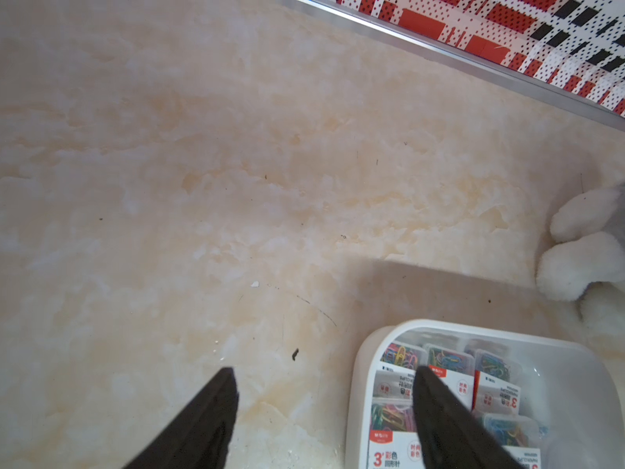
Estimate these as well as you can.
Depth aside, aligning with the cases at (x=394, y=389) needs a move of 6.2 centimeters right and 12.8 centimeters down.
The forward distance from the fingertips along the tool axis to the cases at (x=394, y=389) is 8.3 centimeters.
